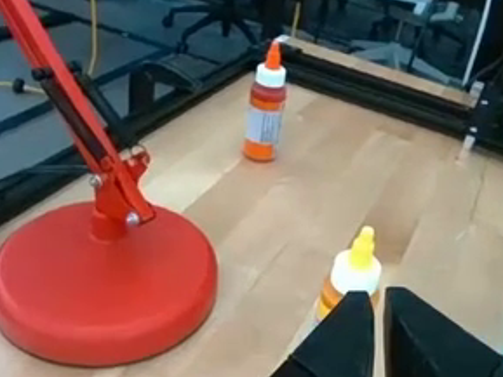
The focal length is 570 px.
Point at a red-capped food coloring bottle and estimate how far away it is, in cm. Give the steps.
Position in the image: (267, 91)
Endpoints: (258, 161), (276, 42)
Size in pixels = √((276 - 258)² + (161 - 42)²) = 120 px
Actual size ≈ 11.8 cm
Depth = focal length × actual size / size in pixels = 570 × 11.8 / 120 = 56.0 cm
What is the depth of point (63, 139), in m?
2.177
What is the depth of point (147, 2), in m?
3.636
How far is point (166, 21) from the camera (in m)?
3.430
